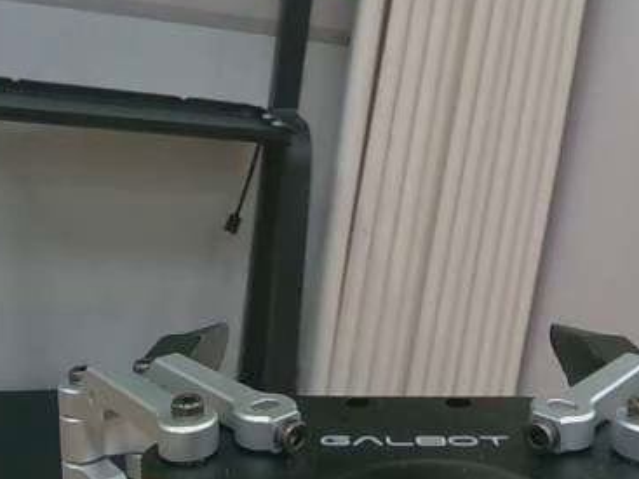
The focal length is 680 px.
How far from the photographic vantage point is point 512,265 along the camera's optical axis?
1.133 meters

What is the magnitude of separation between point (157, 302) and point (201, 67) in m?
0.404

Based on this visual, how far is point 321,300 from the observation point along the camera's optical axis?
109.8cm

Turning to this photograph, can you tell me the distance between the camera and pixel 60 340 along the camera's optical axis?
1.167 metres

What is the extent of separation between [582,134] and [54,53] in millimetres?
833

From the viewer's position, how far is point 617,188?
1000 millimetres

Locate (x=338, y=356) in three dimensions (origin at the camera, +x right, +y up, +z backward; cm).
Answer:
(3.2, -18.6, -111.7)

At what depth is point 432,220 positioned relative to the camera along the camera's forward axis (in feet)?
3.558

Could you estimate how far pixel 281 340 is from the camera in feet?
3.079

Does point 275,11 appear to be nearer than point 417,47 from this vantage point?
No

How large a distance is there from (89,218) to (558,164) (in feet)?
2.559

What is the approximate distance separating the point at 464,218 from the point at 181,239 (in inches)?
18.39

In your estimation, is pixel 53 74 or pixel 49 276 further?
pixel 49 276

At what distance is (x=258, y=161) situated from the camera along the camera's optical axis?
107.3 cm

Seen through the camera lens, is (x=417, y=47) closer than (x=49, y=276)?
Yes

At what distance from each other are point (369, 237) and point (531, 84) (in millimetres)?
350

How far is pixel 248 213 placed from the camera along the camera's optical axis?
116.1 centimetres

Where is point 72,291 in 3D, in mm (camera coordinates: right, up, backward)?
(-402, -83, -1145)

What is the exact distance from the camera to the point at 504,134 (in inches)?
41.46

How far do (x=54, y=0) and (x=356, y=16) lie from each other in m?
0.443

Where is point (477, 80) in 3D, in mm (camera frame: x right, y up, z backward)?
(243, 243, -1017)
